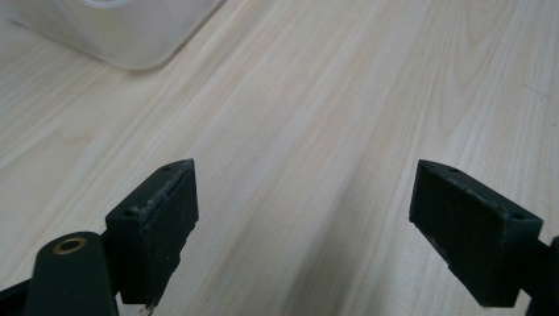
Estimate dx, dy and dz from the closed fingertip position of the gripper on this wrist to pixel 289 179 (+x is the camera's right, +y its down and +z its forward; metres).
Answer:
(-0.005, 0.004, 0.031)

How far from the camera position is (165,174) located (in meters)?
0.084

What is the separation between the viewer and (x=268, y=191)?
14.0 centimetres

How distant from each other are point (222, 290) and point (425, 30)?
205 millimetres

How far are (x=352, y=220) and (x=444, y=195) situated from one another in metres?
0.059

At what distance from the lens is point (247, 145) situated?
0.152 meters

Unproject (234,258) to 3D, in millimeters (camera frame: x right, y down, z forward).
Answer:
(-19, 45, 126)

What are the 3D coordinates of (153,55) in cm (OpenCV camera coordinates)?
(-7.1, -5.8, 16.1)

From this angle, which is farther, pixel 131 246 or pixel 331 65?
pixel 331 65

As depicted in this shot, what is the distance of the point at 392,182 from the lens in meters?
0.144

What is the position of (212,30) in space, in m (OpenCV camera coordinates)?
(-0.044, -0.085, 0.190)

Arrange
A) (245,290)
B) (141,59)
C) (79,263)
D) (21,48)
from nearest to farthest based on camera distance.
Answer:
(79,263) → (245,290) → (141,59) → (21,48)

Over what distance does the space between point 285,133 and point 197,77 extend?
0.066 metres

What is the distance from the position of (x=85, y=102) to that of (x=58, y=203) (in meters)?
0.060

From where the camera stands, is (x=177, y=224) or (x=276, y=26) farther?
(x=276, y=26)

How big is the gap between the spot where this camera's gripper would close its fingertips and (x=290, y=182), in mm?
31

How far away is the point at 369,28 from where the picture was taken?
196 mm

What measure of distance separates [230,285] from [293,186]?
5.3cm

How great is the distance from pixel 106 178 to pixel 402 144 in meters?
0.155

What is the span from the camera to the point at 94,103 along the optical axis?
0.530 ft

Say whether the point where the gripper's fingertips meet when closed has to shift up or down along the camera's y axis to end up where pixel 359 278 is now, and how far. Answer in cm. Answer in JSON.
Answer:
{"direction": "down", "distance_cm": 4.6}

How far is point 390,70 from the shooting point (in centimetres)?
17.8

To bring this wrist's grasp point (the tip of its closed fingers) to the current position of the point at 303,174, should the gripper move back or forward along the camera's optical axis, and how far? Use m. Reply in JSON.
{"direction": "forward", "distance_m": 0.033}

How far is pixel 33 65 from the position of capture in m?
0.173

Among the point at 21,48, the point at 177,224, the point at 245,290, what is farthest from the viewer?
the point at 21,48

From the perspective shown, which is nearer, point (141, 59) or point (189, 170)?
point (189, 170)

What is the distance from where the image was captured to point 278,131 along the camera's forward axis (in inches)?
6.16
